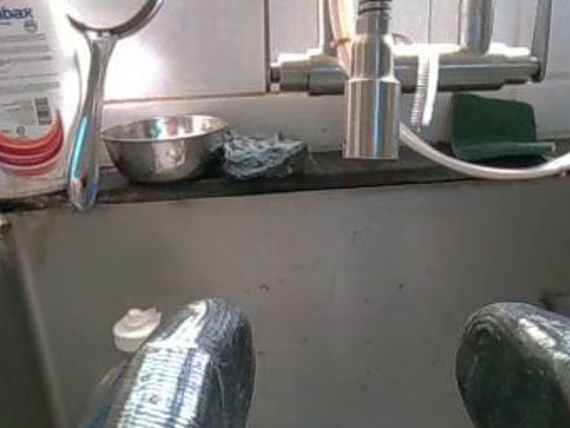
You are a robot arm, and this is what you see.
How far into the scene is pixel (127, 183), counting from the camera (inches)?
The depth is 18.1 in.
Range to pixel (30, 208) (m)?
The depth is 0.447 m.
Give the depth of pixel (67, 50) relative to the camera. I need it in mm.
443 mm, roughly.
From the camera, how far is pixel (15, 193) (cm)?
44.0 cm.
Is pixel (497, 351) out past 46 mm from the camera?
Yes
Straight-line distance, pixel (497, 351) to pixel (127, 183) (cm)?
They're about 39.6 cm apart.
